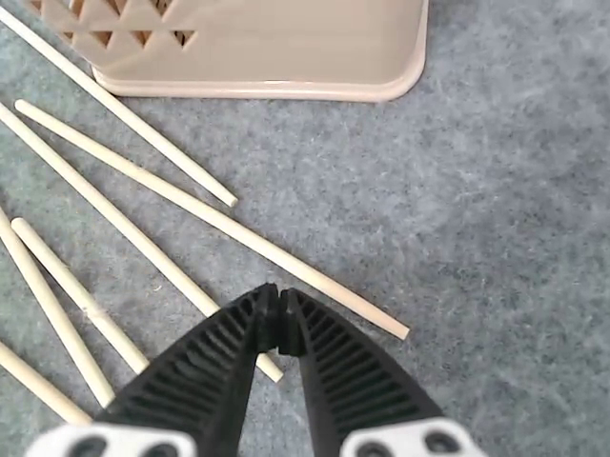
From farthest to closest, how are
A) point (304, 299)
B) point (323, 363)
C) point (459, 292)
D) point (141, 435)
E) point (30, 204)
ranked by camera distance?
point (30, 204), point (459, 292), point (304, 299), point (323, 363), point (141, 435)

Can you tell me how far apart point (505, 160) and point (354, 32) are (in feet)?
0.230

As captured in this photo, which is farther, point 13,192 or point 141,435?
point 13,192

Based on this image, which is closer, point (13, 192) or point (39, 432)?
point (39, 432)

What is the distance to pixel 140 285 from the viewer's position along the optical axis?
165 mm

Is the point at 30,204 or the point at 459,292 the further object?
the point at 30,204

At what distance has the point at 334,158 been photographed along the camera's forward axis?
16.6 cm

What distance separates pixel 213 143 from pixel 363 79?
6.5cm

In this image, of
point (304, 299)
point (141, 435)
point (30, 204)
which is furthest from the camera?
point (30, 204)

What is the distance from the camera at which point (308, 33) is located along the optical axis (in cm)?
14.1

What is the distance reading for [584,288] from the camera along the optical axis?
14.1cm

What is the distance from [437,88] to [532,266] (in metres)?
0.075

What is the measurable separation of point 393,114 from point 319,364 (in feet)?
0.350

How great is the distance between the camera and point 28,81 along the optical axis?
200 mm

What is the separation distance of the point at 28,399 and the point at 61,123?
0.371ft

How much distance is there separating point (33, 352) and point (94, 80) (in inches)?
4.63

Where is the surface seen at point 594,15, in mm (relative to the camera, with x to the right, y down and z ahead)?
(108, -82, 164)

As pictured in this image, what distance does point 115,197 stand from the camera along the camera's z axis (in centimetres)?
17.7

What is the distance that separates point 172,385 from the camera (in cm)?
8.8

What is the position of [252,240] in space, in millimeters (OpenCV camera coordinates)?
(-23, 4, 160)

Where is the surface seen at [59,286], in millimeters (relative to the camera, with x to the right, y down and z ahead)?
(-100, 22, 170)

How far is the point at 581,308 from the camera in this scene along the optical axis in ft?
0.458

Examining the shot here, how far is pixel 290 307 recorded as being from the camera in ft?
0.392
